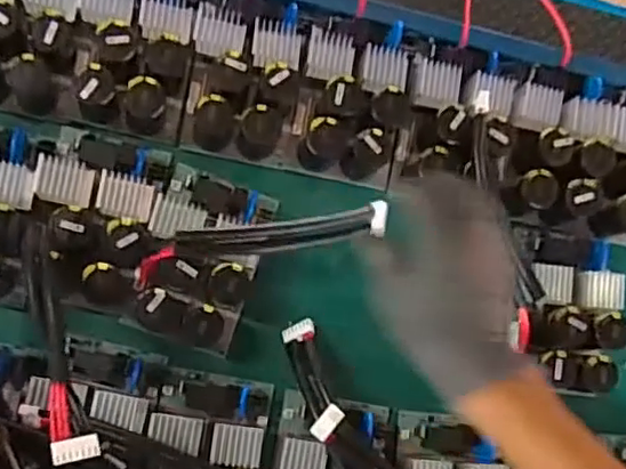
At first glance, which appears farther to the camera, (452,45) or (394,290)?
(452,45)

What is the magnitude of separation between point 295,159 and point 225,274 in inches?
5.53

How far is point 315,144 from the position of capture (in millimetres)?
617

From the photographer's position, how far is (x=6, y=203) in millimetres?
559

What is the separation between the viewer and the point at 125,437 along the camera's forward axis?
0.533 meters

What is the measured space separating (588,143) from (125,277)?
0.434 metres

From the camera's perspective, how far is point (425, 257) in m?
0.470

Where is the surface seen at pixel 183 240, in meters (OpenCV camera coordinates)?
(-0.107, 0.006, 0.570)

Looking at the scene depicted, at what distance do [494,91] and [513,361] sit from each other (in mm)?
300

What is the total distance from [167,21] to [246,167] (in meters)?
0.140

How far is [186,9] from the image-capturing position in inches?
24.72

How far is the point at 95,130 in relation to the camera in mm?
635

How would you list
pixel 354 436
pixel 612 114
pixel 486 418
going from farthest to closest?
1. pixel 612 114
2. pixel 354 436
3. pixel 486 418

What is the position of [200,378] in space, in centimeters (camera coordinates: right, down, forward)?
(-10.1, 12.9, 60.4)

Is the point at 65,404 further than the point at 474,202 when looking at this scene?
No

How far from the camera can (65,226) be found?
557 mm

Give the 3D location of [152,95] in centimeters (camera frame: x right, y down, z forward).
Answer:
(-13.4, -11.3, 59.1)

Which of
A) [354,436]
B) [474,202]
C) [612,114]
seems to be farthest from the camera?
[612,114]

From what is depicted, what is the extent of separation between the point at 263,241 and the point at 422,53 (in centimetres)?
24.2

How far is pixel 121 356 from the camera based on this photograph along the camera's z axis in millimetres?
587

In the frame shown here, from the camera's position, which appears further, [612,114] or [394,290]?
[612,114]

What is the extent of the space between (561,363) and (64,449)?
16.68 inches

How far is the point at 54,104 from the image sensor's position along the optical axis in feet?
2.096
